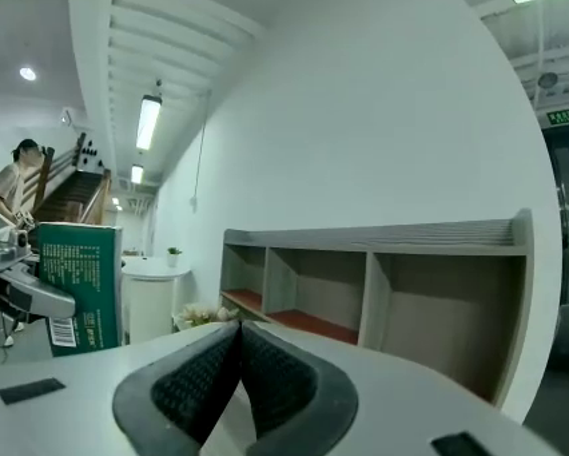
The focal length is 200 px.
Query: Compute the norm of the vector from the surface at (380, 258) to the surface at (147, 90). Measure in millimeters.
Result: 2628 millimeters
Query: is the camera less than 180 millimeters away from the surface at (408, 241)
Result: no
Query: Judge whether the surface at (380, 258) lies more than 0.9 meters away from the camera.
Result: no
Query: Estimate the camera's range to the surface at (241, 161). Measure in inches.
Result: 44.0 inches
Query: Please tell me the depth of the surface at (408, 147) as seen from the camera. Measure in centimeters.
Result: 46.2 centimeters
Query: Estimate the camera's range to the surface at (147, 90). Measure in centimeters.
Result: 164.2 centimeters
